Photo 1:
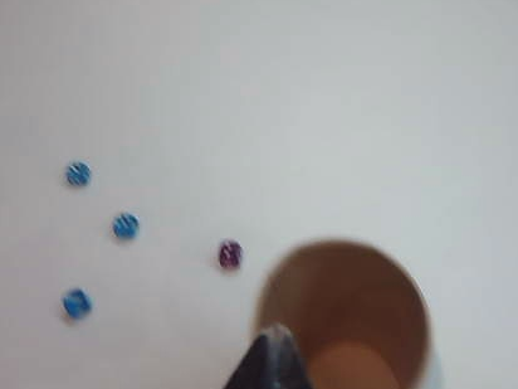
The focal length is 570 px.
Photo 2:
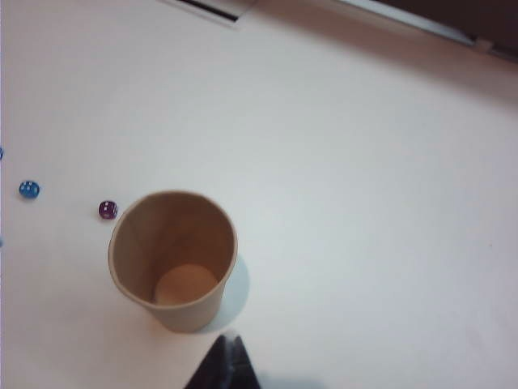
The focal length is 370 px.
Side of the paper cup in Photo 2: left.
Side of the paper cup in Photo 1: right.
